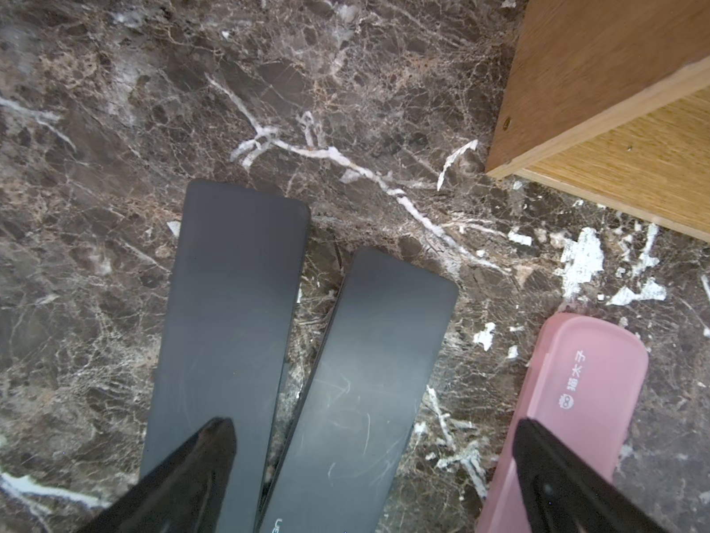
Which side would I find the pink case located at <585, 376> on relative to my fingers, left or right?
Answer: Pretty sure it's right.
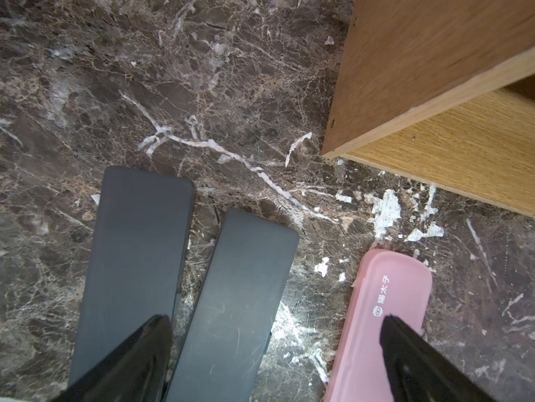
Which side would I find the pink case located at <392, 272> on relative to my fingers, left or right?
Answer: Pretty sure it's right.
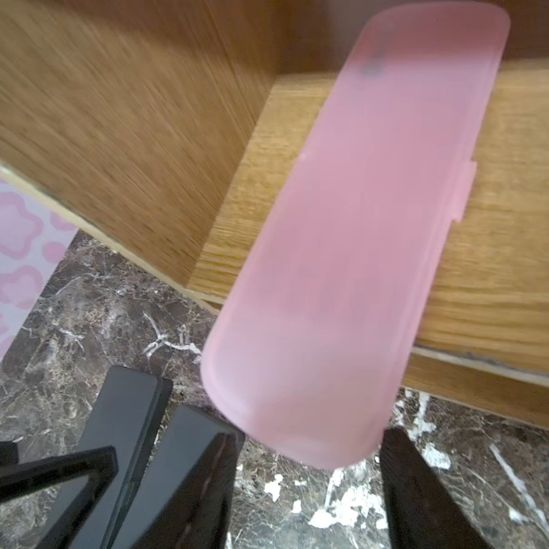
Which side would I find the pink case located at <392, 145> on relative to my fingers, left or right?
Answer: Pretty sure it's right.
